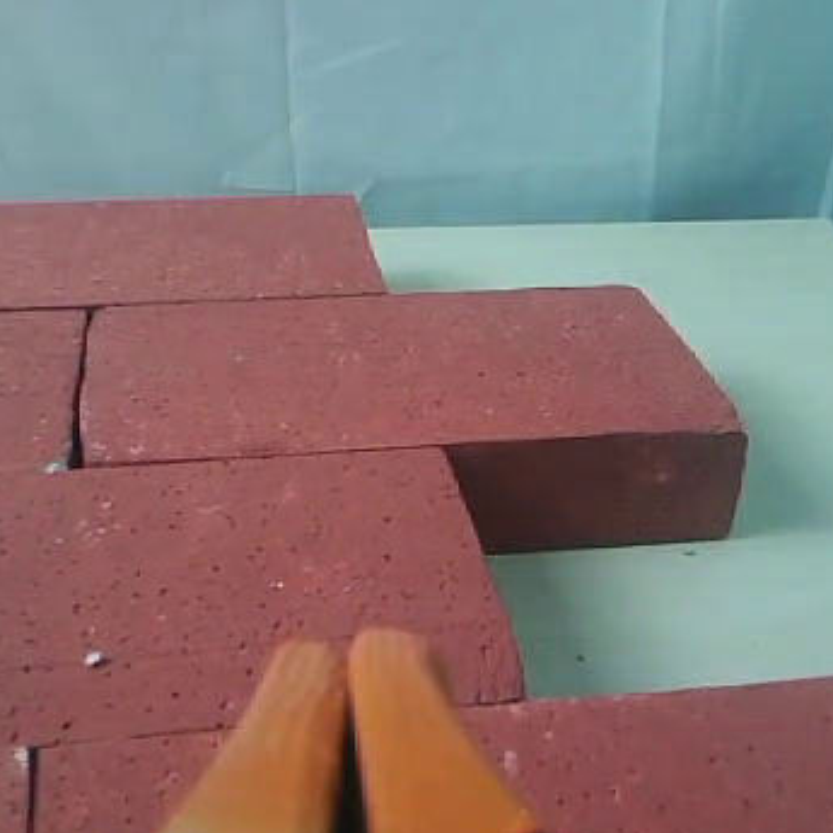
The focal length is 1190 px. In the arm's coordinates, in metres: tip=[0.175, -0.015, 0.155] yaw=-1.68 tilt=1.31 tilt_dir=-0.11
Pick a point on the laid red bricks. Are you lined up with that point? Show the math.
Laid red bricks: at (73, 580)
Going straight down, the gripper lands: below the picture
Offset right in the picture ≈ -0.080 m
Offset up in the picture ≈ 0.172 m
Picture right, in the arm's axes = (cos(yaw), sin(yaw)) = (cos(-1.68), sin(-1.68)) = (-0.109, -0.994)
Picture up, in the arm's axes = (-sin(yaw), cos(yaw)) = (0.994, -0.109)
Move = offset right × picture right + offset up × picture up = -0.080 × (-0.109, -0.994) + 0.172 × (0.994, -0.109) = (0.180, 0.061) m
New position = tip + move = (0.175, -0.015) + (0.180, 0.061) = (0.355, 0.046) m
Length of the move = √(0.180² + 0.061²) = 0.190 m
Lined up (within 0.02 m)? 0.190 ≥ 0.02, so no
